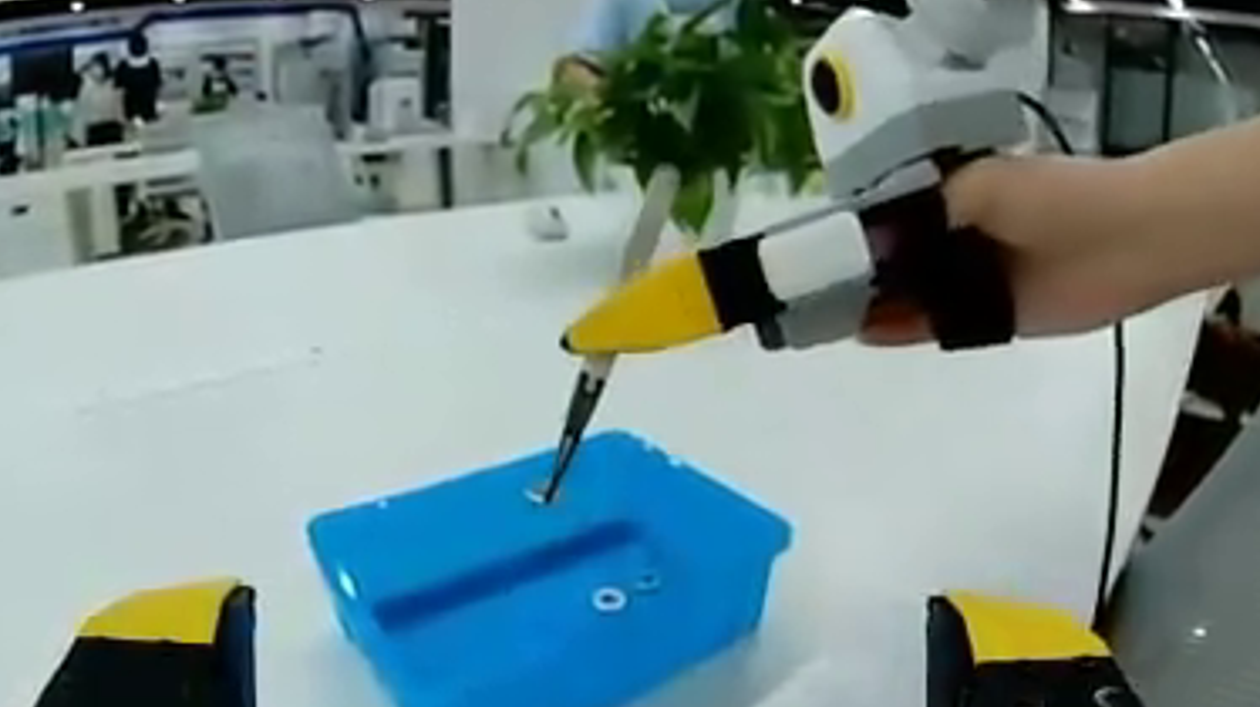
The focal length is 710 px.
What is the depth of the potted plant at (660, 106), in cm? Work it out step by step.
Real size ≈ 21.4 cm
Edges: (633, 44), (709, 213)
Apparent size = √((709 − 633)² + (213 − 44)²) = 185 px
Distance from the camera = focal length × real size ÷ apparent size = 710 × 21.4 ÷ 185 = 82.1 cm
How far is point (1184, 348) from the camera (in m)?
0.552
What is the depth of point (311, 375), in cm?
54.5
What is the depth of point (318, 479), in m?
0.391
